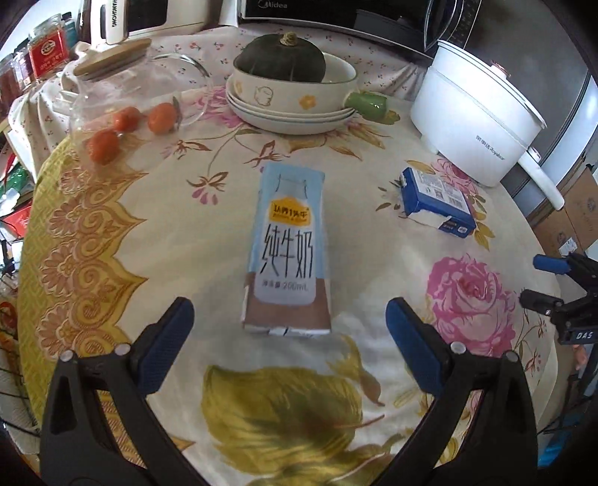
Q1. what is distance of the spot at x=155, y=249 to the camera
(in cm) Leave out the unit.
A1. 15.5

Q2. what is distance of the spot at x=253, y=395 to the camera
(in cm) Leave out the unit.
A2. 11.6

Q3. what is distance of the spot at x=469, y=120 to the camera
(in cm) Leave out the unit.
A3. 21.3

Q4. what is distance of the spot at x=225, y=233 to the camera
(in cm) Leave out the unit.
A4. 17.3

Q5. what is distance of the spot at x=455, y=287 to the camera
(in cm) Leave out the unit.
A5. 17.3

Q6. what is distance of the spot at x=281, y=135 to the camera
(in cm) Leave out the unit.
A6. 24.9

